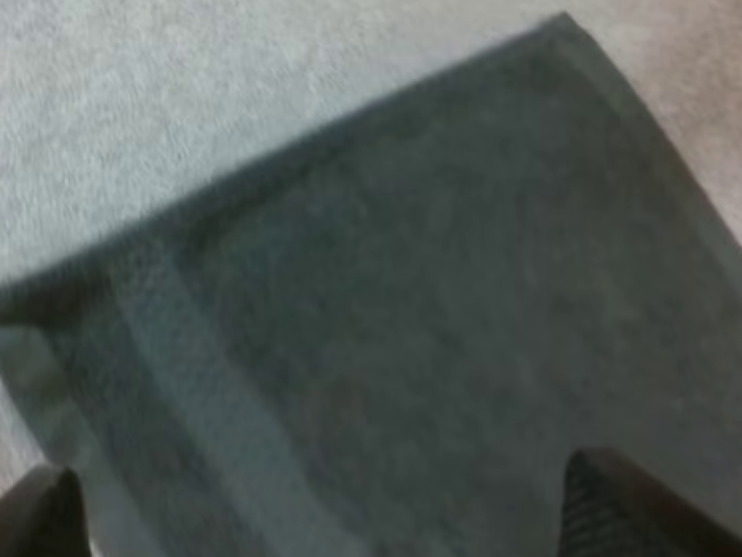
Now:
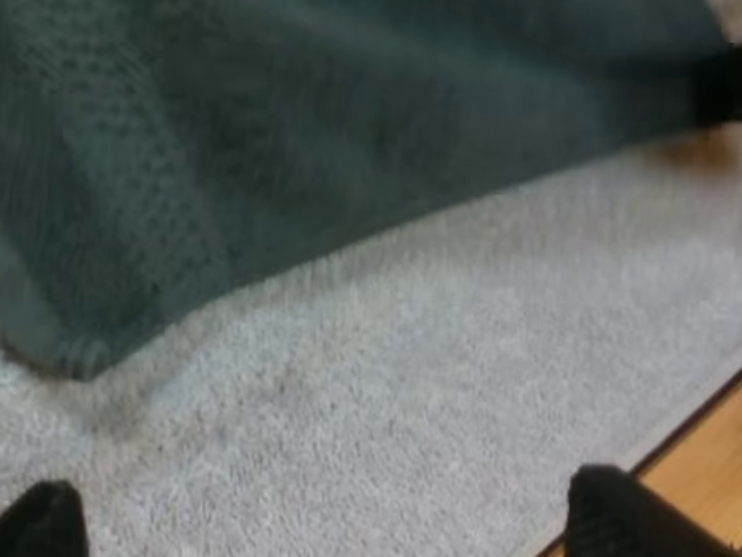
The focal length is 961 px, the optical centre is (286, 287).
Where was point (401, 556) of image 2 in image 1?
out of view
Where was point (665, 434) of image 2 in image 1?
out of view
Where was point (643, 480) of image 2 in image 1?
out of view
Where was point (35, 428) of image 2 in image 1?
out of view
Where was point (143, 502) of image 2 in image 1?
out of view
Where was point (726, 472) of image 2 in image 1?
out of view
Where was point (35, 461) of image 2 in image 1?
out of view
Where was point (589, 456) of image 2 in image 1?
out of view
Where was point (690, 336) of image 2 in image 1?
out of view
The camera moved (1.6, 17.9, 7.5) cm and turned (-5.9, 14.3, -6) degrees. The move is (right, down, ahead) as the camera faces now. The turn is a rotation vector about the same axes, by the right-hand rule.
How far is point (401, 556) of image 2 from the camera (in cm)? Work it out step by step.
Same point in image 1: out of view, so can't triangulate
Depth ≈ 28.6 cm
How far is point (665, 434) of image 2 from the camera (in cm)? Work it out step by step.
Same point in image 1: out of view, so can't triangulate
Depth ≈ 35.0 cm
